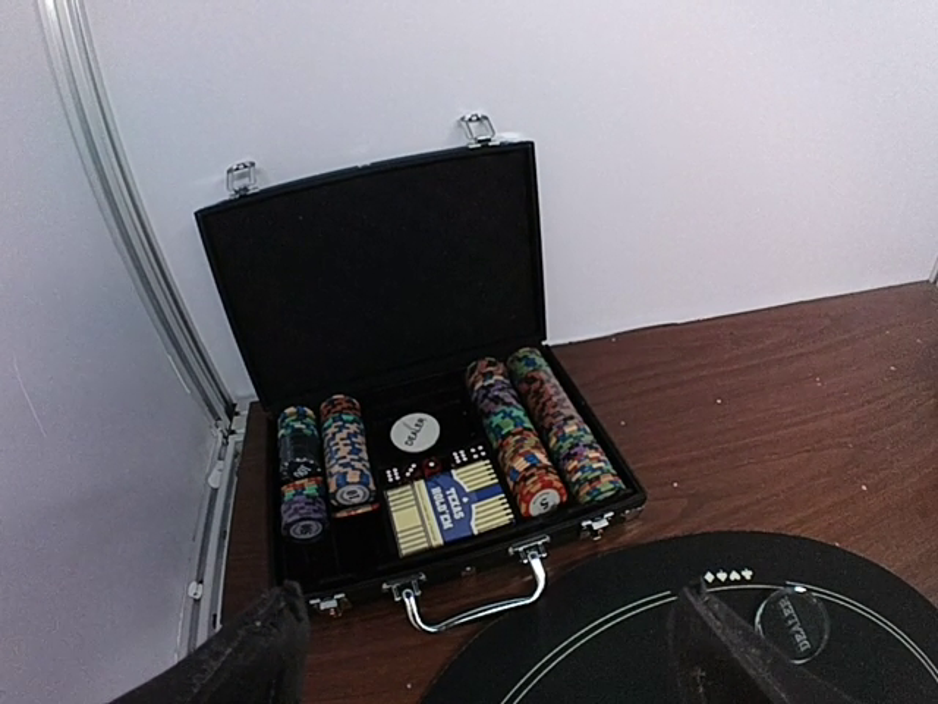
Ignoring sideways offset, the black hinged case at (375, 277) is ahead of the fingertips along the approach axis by 35.8 centimetres.
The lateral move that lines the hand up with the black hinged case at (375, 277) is 10.3 centimetres to the left.
